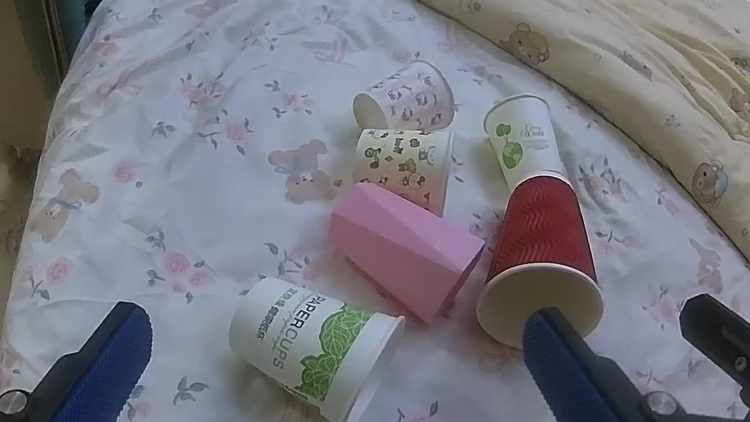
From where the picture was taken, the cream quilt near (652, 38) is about 52.3 cm away.
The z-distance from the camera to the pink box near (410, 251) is 26.7 cm.
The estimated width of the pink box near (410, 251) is 5.6 cm.
